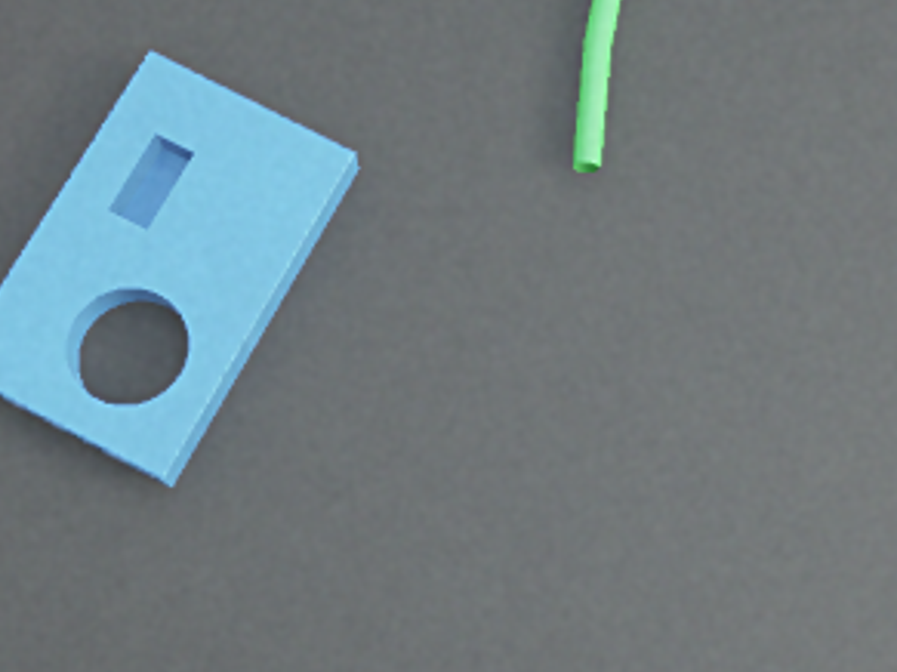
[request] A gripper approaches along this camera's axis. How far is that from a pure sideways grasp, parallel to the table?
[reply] About 73 degrees
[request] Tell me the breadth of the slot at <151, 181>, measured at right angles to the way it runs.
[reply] About 1.1 cm
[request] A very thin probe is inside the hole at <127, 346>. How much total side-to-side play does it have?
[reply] About 2.9 cm
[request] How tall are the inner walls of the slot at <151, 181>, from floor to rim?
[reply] About 0.8 cm
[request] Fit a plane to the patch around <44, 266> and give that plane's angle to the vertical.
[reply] About 90 degrees
